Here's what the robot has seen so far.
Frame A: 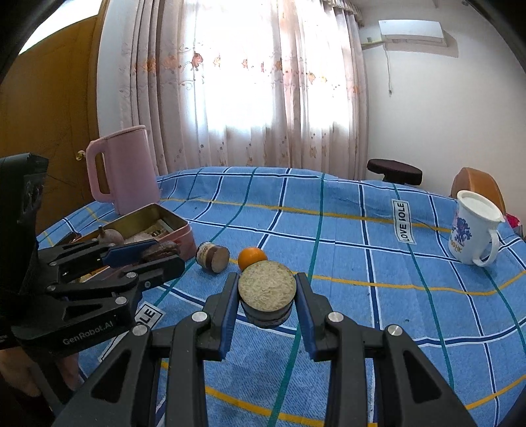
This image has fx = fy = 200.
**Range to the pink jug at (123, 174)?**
about 39.2 cm

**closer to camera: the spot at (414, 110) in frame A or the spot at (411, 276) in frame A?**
the spot at (411, 276) in frame A

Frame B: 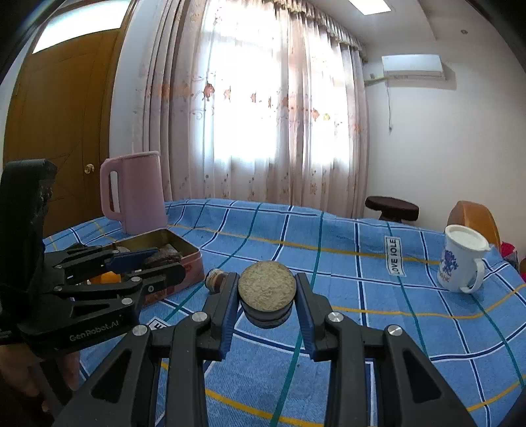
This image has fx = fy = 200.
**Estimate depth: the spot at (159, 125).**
about 87.8 cm

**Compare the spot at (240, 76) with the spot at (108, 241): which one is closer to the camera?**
the spot at (108, 241)

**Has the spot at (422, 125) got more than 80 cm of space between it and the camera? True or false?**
true

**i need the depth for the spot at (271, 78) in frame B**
about 120.5 cm

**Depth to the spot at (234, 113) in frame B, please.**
about 115.9 cm

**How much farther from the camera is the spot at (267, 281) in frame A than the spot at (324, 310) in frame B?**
2.5 cm

